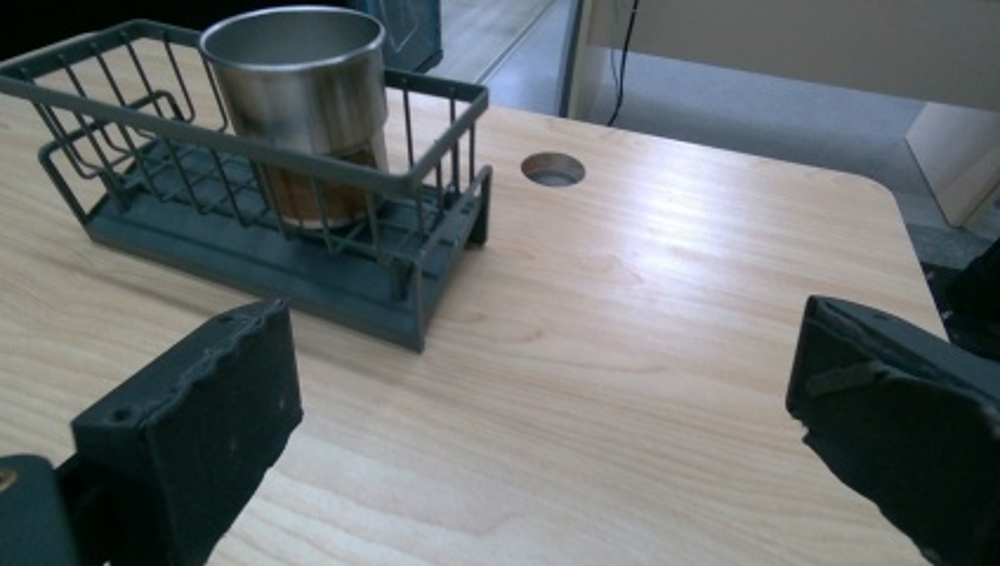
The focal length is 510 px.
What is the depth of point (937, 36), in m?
1.20
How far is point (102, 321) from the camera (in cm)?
27.2
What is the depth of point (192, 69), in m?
0.51
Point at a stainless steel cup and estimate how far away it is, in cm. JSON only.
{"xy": [288, 112], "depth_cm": 20.8}
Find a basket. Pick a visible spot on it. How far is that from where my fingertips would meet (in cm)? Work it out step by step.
Where the fingertips would meet: at (539, 312), depth ≈ 11.2 cm
Basket: at (152, 166), depth ≈ 32.0 cm
Forward = object depth - fingertip depth = 32.0 - 11.2 = 20.8 cm
Right of the fingertips ≈ -22.7 cm
Down from the fingertips ≈ -8.0 cm
Straight-line distance = sqrt(forward^2 + right^2 + down^2) = sqrt(20.8^2 + (-22.7)^2 + (-8.0)^2) = 31.8 cm
